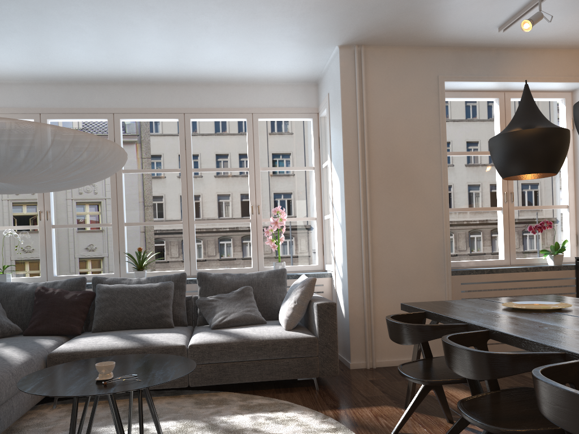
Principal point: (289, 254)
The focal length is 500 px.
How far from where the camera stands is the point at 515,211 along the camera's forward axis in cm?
4853

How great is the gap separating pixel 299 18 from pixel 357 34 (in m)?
0.58

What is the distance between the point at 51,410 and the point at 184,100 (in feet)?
10.3

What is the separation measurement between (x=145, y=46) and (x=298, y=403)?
3.11 metres

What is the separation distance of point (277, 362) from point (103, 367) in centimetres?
154

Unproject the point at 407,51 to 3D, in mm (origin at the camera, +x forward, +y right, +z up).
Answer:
(4385, 1034, 1780)

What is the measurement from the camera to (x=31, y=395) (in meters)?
3.19

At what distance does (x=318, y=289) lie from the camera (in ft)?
16.2

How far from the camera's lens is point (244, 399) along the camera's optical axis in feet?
11.6

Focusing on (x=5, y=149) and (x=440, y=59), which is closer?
(x=5, y=149)

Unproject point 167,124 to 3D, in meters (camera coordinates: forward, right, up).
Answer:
(59.37, -14.54, 15.51)

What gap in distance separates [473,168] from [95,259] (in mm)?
42801

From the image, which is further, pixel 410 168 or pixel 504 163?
pixel 410 168

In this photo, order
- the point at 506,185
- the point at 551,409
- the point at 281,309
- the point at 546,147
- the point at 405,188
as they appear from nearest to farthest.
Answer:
the point at 551,409 → the point at 546,147 → the point at 281,309 → the point at 405,188 → the point at 506,185

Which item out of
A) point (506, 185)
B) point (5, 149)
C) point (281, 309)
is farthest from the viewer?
point (506, 185)

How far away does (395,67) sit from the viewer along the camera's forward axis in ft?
14.3

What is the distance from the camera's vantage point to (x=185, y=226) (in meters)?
5.06

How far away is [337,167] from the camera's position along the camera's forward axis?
4.52 metres

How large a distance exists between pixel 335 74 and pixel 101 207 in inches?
2312

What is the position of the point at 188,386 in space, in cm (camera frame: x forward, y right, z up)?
(397, -80, -105)

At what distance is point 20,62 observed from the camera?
4388 millimetres

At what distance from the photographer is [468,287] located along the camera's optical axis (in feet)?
14.6

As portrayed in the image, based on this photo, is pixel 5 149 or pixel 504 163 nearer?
pixel 5 149
